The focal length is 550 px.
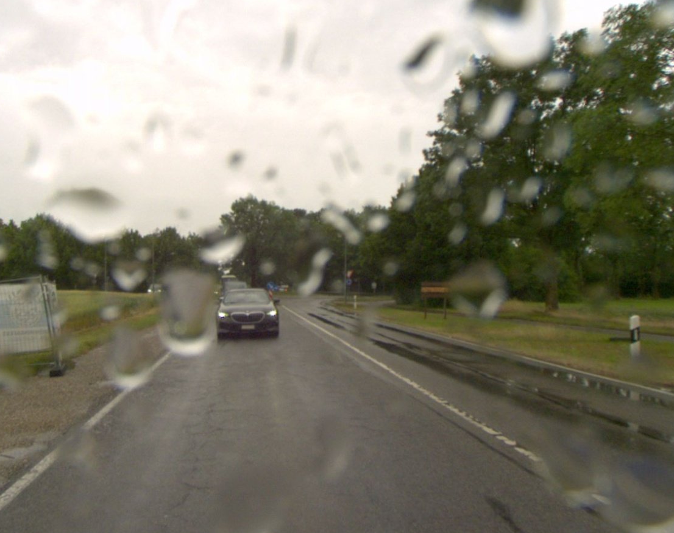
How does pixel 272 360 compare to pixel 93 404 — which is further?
pixel 272 360

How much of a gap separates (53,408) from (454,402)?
5.87m

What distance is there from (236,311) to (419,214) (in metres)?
26.4

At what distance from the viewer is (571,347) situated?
663 inches

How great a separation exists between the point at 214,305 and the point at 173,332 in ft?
61.5

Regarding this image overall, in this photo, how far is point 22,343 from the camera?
41.6ft

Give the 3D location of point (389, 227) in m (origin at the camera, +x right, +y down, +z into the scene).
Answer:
(3.46, -2.85, 42.35)

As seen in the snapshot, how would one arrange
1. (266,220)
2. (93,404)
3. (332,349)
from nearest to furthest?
(93,404) < (332,349) < (266,220)

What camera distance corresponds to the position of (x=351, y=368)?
11.1 m

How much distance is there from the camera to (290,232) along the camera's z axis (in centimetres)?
7230

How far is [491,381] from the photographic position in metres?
10.2

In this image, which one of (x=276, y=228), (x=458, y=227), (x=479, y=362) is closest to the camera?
(x=479, y=362)

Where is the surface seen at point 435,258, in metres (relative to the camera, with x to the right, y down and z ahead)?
(6.19, -0.51, 39.08)

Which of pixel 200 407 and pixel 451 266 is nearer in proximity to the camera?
pixel 200 407

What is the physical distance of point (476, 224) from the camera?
33859 mm

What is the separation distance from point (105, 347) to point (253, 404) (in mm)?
10379

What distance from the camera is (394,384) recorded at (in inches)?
365

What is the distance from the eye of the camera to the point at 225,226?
66.0 meters

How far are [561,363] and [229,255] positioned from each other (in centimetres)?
5529

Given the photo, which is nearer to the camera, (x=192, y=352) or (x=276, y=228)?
(x=192, y=352)

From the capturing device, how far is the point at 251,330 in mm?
15763

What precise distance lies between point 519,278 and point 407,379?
2663 inches

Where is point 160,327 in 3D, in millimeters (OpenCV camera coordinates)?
(-7627, 2567, 22625)
